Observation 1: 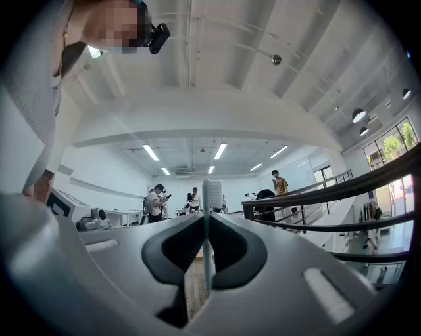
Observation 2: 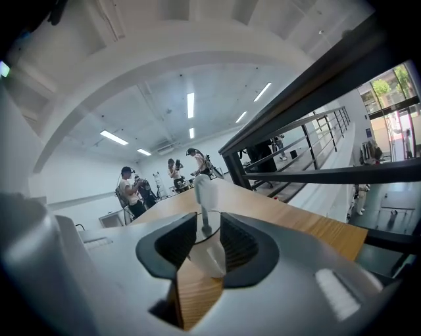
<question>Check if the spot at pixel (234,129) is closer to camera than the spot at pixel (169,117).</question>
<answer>no</answer>
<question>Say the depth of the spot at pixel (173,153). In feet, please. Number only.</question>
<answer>16.7</answer>
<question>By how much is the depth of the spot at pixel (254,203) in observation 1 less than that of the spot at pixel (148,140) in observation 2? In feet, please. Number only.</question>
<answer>9.9</answer>
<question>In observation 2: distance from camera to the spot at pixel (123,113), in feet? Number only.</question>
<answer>6.9</answer>
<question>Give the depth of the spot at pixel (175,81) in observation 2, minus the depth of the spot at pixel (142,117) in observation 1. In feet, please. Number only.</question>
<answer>2.8</answer>
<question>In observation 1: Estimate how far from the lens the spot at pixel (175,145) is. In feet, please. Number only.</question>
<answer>12.2</answer>
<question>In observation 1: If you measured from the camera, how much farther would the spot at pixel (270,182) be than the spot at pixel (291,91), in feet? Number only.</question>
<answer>9.8</answer>
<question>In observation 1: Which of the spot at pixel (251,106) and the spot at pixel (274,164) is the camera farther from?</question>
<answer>spot at pixel (274,164)</answer>
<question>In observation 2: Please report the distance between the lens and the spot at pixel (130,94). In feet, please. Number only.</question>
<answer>5.7</answer>
